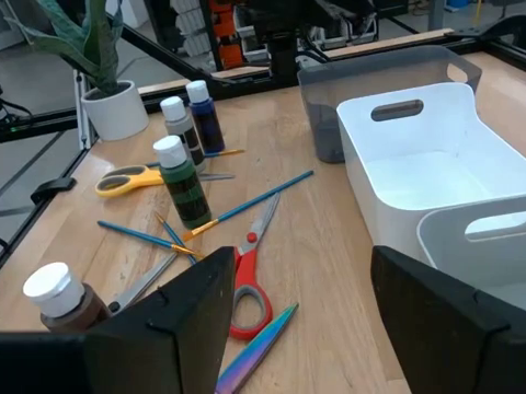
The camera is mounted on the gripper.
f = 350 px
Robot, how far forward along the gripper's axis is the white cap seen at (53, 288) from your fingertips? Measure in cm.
Approx. 7.7 cm.
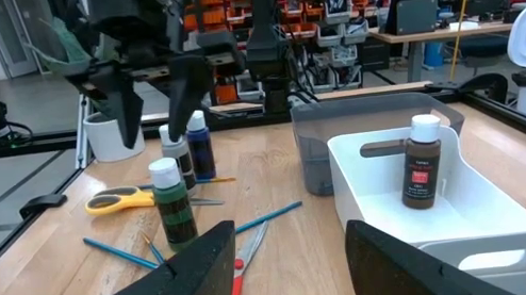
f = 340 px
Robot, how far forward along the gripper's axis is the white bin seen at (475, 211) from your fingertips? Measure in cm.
Approx. 20.5 cm.
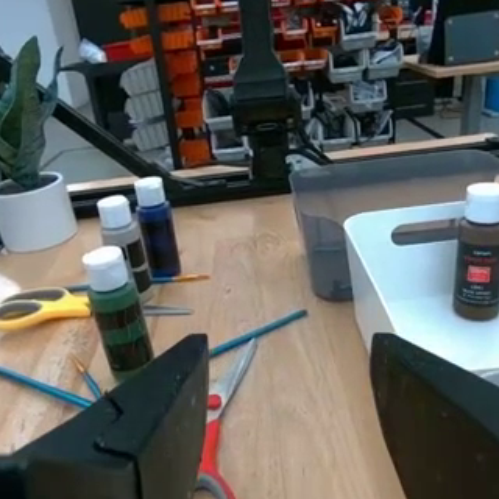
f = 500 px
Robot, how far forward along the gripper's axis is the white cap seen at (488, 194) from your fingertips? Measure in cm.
Approx. 24.3 cm.
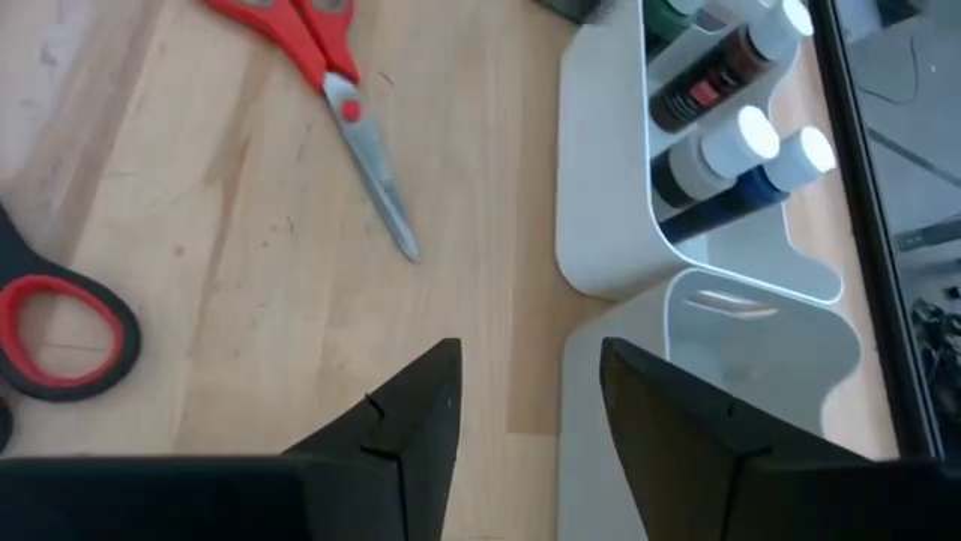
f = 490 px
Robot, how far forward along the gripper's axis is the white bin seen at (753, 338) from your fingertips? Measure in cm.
Approx. 14.7 cm.
